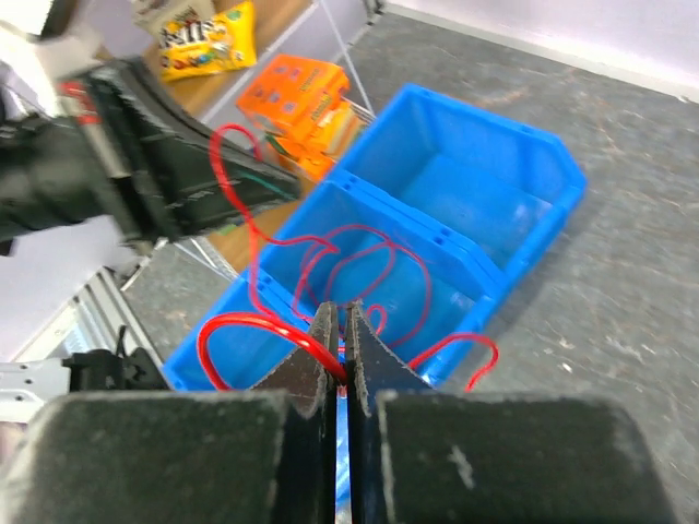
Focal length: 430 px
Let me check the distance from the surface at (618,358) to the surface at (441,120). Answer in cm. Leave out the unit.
32.9

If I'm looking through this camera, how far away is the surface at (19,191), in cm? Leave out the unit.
23.0

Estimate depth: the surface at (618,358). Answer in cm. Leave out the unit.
41.9

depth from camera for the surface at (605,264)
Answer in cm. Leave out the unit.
46.0

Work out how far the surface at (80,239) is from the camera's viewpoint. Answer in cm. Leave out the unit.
72.1

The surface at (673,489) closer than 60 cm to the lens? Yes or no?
Yes.

